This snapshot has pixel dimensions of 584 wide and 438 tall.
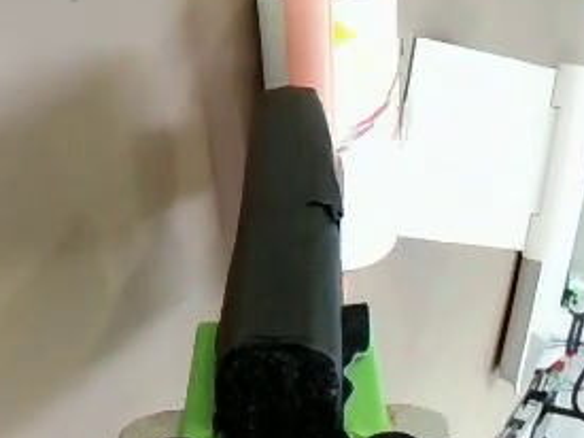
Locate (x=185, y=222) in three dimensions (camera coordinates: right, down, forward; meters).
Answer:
(-0.033, 0.001, 0.238)

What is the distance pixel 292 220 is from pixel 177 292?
0.114 meters

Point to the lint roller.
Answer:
(330, 24)

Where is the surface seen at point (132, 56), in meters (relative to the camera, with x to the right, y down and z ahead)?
(-0.042, -0.043, 0.198)

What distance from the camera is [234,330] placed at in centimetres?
11.4

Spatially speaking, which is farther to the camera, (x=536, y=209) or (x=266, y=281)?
(x=536, y=209)

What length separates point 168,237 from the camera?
0.763 ft

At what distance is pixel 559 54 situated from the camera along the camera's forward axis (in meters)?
0.785

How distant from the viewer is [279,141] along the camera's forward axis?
165mm

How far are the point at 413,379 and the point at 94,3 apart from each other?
1.325 ft

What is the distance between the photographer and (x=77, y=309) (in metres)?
0.203

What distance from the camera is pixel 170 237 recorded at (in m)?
0.232

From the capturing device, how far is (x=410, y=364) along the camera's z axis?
0.510 m

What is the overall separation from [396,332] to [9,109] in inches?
13.10

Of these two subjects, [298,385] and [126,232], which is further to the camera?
[126,232]

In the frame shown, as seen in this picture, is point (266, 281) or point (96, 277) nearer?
point (266, 281)

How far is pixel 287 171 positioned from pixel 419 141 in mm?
245

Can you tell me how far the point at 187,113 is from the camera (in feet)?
0.742
